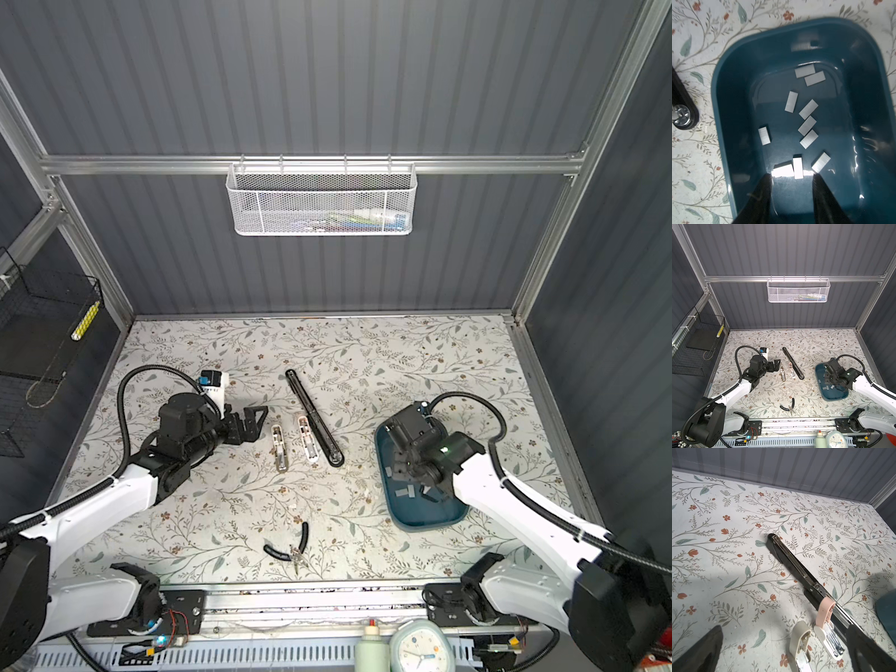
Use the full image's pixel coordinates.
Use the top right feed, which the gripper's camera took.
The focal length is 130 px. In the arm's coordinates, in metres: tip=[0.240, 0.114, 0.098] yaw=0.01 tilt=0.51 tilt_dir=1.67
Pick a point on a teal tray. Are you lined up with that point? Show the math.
Teal tray: pixel (716, 87)
Where the gripper would land: (794, 149)
Offset right in the image ≈ -0.071 m
Offset up in the image ≈ 0.072 m
Image right, in the arm's axes = (cos(yaw), sin(yaw)) = (cos(0.01), sin(0.01)) = (1.000, 0.010)
Image up, in the arm's axes = (-sin(yaw), cos(yaw)) = (-0.010, 1.000)
Move = offset right × image right + offset up × image up = -0.071 × (1.000, 0.010) + 0.072 × (-0.010, 1.000) = (-0.072, 0.071) m
New position = tip + move = (0.240, 0.114) + (-0.072, 0.071) = (0.168, 0.185) m
Distance to move = √((-0.072)² + 0.071²) = 0.101 m
Lined up (within 0.02 m)? 0.101 ≥ 0.02, so no
